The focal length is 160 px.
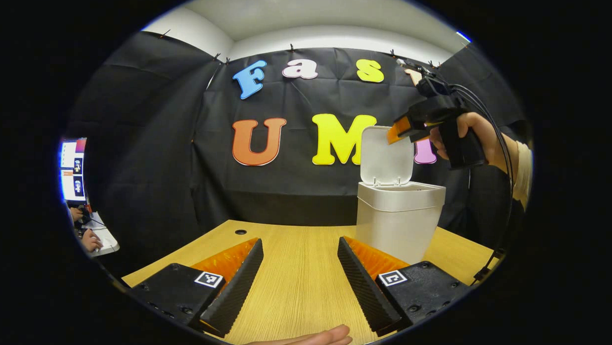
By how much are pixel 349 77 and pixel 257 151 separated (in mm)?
771

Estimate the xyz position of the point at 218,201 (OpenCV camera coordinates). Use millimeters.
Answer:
(-491, 180, 779)

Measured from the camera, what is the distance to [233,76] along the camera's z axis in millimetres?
824

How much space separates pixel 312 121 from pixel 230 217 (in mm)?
741

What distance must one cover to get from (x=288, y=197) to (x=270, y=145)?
31.2cm

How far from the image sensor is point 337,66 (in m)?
0.832

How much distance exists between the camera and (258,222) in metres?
0.761

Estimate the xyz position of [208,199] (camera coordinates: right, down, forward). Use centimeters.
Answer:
(-55.9, 17.0, 77.4)

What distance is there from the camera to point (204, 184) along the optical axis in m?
0.781

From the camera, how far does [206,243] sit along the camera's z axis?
447mm

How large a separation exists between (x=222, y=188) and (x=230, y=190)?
4.8cm

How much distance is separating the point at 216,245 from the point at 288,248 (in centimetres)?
26.8

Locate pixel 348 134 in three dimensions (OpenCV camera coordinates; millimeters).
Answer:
(222, -224, 794)

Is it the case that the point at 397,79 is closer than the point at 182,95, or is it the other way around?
the point at 182,95

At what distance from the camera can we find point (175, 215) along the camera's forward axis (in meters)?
0.627

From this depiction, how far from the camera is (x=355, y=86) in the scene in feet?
2.666

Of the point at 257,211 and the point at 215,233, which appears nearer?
the point at 215,233

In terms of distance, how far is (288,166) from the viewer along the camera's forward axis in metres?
0.781

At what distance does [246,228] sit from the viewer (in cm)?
65.6

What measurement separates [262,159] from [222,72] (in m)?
0.849

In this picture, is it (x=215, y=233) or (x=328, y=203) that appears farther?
(x=328, y=203)
